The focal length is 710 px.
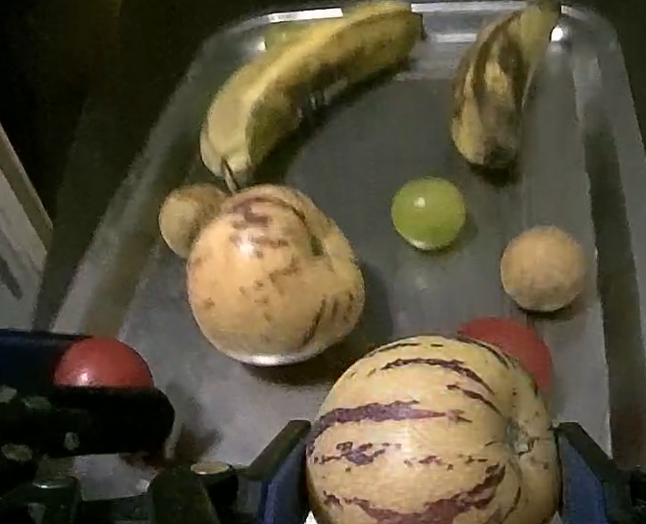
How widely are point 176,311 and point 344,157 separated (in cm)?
9.7

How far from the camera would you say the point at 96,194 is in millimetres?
320

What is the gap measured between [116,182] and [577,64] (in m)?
0.221

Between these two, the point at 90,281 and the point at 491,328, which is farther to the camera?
the point at 90,281

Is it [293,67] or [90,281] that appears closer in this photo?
[90,281]

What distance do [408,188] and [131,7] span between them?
0.969 ft

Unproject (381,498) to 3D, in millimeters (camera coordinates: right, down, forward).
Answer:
(9, 38, 112)

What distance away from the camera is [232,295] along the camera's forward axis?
8.03 inches

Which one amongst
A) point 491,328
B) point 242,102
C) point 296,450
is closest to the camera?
point 296,450

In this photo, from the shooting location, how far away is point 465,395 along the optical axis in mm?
118

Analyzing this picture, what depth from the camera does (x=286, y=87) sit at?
29.8cm

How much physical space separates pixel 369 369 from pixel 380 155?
0.607 feet

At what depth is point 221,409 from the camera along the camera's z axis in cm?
23.1

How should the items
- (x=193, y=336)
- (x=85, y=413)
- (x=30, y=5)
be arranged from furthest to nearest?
(x=30, y=5) > (x=193, y=336) > (x=85, y=413)

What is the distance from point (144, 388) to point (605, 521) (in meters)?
0.136

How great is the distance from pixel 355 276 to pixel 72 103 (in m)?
1.714

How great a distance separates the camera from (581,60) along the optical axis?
0.312 m

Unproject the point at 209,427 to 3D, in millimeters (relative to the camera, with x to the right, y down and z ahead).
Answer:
(-37, 53, 227)

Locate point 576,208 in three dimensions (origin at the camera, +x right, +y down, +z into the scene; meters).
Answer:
(0.094, -0.020, 0.257)

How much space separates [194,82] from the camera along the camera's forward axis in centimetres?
34.1

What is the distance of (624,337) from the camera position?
0.208 meters

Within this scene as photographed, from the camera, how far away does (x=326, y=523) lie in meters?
0.120

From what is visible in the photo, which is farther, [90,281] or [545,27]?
[545,27]
